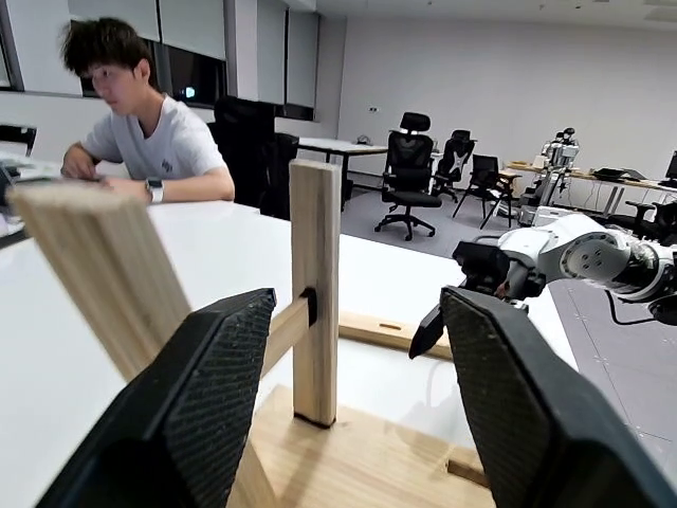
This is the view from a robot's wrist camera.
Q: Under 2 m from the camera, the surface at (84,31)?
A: Yep.
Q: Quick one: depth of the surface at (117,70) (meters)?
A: About 0.879 m.
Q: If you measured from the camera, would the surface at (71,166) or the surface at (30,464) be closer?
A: The surface at (30,464).
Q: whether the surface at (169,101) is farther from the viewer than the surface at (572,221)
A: Yep.
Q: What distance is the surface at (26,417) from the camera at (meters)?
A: About 0.281 m.
